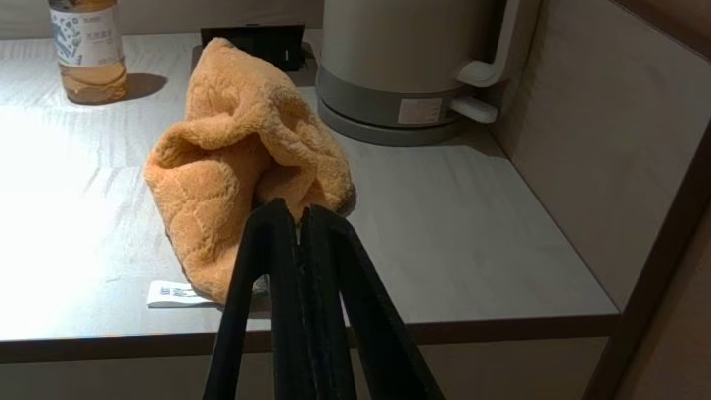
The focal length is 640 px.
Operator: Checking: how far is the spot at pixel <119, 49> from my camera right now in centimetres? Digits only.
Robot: 60.8
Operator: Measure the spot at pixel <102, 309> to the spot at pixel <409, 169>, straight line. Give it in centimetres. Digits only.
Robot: 27.4
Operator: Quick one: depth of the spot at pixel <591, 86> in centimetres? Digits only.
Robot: 44.5
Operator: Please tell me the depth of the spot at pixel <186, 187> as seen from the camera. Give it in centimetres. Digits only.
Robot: 41.0
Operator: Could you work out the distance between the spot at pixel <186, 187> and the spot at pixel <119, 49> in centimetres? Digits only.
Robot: 26.9
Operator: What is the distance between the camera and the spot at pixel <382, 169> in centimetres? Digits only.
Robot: 54.0
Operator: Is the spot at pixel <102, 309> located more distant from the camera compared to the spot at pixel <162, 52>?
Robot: No.
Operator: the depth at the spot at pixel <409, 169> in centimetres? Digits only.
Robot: 54.2
